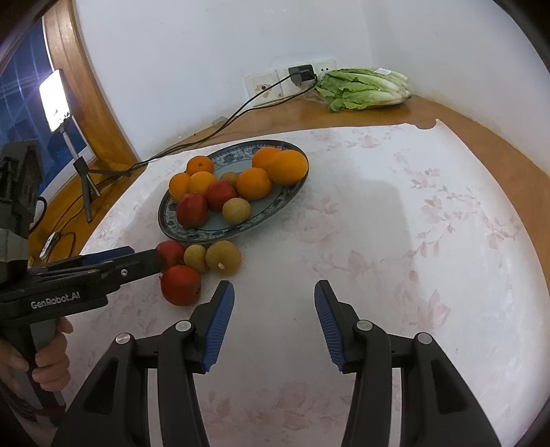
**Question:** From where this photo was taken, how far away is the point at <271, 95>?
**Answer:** about 0.473 m

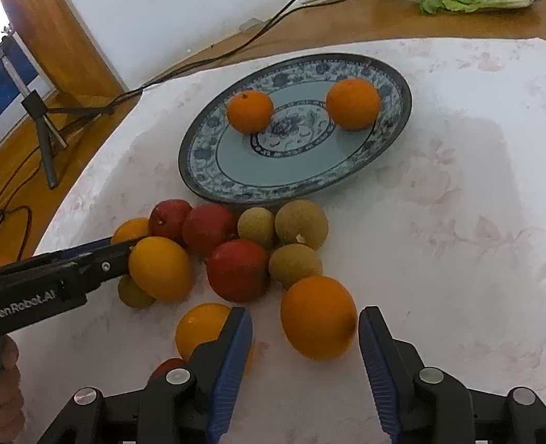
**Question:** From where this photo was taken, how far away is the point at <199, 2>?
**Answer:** about 0.425 m

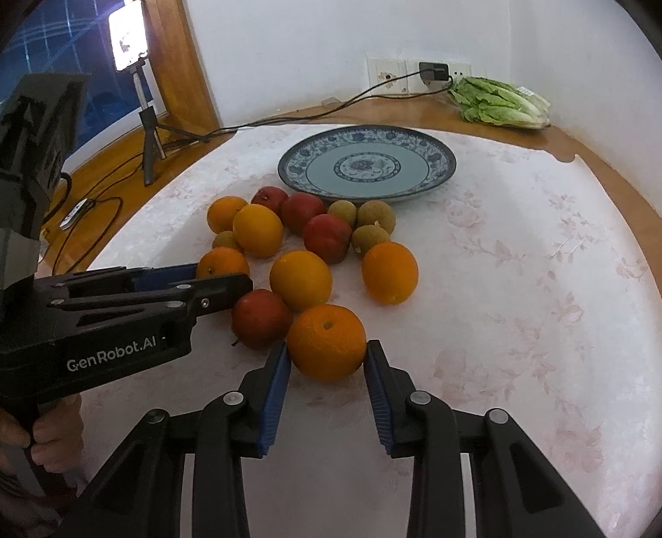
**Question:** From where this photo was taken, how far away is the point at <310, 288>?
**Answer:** about 0.140 m

